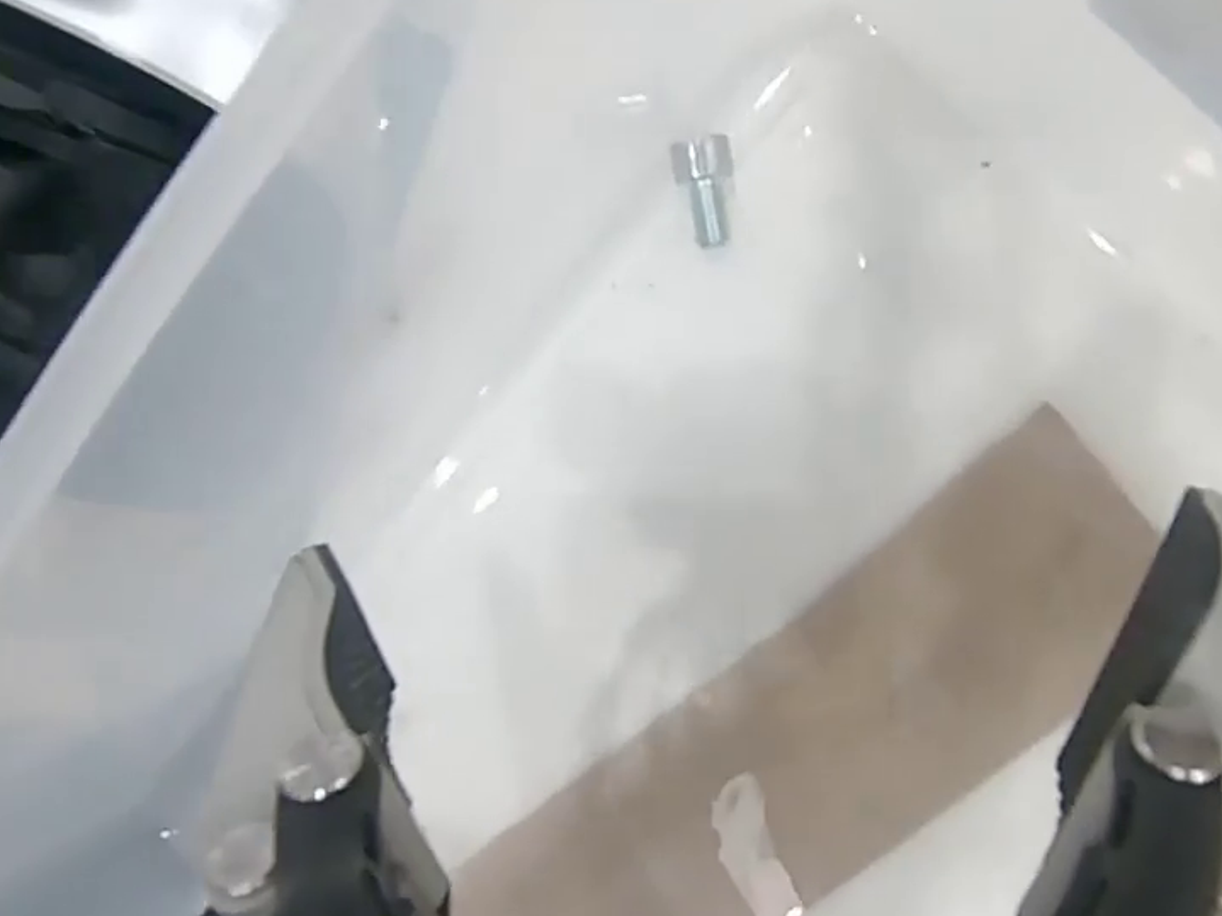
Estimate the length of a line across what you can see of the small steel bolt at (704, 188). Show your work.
True size: about 2.4 cm
Endpoints: (698, 137), (712, 248)
Size in pixels = sqrt((712 - 698)^2 + (248 - 137)^2) = 112 px
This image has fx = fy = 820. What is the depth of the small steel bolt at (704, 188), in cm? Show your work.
Depth = focal length * true size / size in pixels = 820 * 2.4 / 112 = 17.6 cm
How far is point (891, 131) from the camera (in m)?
0.171
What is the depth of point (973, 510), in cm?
17.9
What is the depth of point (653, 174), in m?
0.177
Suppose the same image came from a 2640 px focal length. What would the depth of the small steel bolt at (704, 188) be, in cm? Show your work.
Depth = focal length * true size / size in pixels = 2640 * 2.4 / 112 = 56.6 cm
